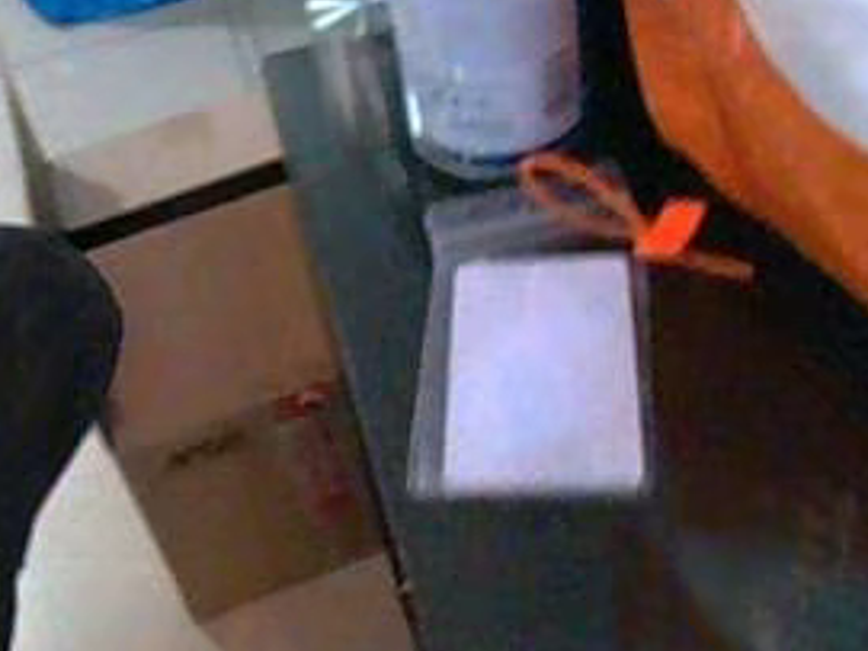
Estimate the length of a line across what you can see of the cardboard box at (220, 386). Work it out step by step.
Physical size ≈ 27.5 cm
Opposite edges: (173, 223), (279, 589)
Size in the image = sqrt((279 - 173)^2 + (589 - 223)^2) = 381 px
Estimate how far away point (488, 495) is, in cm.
32.7
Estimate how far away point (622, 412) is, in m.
0.33
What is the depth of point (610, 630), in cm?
29.9
